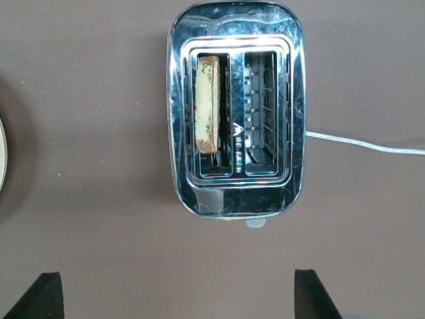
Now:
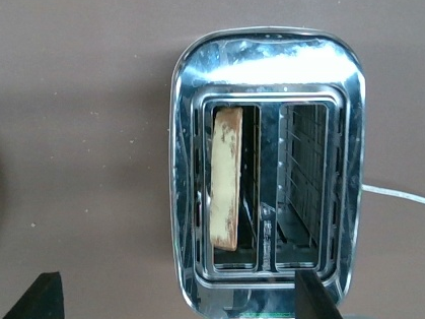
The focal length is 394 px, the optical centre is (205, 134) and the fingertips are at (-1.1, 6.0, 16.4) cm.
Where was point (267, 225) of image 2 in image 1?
[238, 139]
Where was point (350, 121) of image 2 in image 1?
[294, 63]
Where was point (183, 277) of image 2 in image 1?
[178, 184]
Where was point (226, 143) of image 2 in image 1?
[205, 73]
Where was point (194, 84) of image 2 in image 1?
[183, 38]
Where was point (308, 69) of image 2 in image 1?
[263, 26]
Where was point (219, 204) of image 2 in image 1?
[201, 115]
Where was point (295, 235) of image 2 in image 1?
[263, 159]
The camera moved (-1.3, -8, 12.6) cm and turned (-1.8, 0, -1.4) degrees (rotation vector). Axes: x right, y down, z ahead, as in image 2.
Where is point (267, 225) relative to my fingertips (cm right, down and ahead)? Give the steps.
Same point in image 1: (238, 139)
Lens distortion: small
Corrected for the turn = (238, 139) rotated by (1.8, 0, 1.4) degrees = (238, 127)
Shift in y = 127 − 225 = -98 px
Pixels from centre = 127 − 134 = -7 px
Depth = (focal length × move down − pixels from centre × move ahead) ÷ shift = (394 × (-8) − (-7) × 12.6) ÷ (-98) = (-3152 − (-88.2)) ÷ (-98) = -3063.8 ÷ (-98) = 31.3 cm
Right of the camera = (x − centre x) × depth ÷ focal length = (267 − 205) × 31.3 ÷ 394 = 4.9 cm
Down from the camera = (y − centre y) × depth ÷ focal length = (225 − 134) × 31.3 ÷ 394 = 7.2 cm
From the fingertips = (right, down, depth) − fingertips = (4.9, 7.2, 31.3) − (-1.1, 6.0, 16.4) = (6.0, 1.2, 14.9) cm
Between the fingers? no
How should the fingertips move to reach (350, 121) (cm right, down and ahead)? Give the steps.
Same point in image 1: (294, 63)
Lens distortion: small
Corrected for the turn = (294, 63) rotated by (1.8, 0, 1.4) degrees = (296, 52)
Shift in y = 52 − 121 = -69 px
Pixels from centre = 52 − 134 = -82 px
Depth = (focal length × move down − pixels from centre × move ahead) ÷ shift = (394 × (-8) − (-82) × 12.6) ÷ (-69) = (-3152 − (-1033.2)) ÷ (-69) = -2118.8 ÷ (-69) = 30.7 cm
Right of the camera = (x − centre x) × depth ÷ focal length = (350 − 205) × 30.7 ÷ 394 = 11.3 cm
Down from the camera = (y − centre y) × depth ÷ focal length = (121 − 134) × 30.7 ÷ 394 = -1.0 cm
From the fingertips = (right, down, depth) − fingertips = (11.3, -1.0, 30.7) − (-1.1, 6.0, 16.4) = (12.4, -7.0, 14.3) cm
Between the fingers? no
